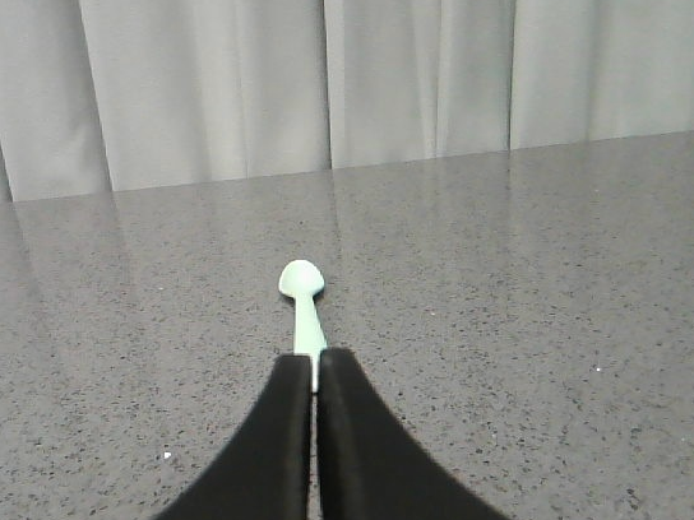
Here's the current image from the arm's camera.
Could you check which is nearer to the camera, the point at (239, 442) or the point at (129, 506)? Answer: the point at (239, 442)
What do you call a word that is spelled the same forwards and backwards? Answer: A word spelled the same in both directions is called a palindrome.
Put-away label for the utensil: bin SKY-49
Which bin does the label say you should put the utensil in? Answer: SKY-49
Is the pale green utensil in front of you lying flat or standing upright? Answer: Lying flat
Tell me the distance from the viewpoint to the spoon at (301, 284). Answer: ~449mm
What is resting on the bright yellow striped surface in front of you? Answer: The surface is speckled grey, not yellow striped
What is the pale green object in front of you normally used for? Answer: Scooping, stirring or eating food
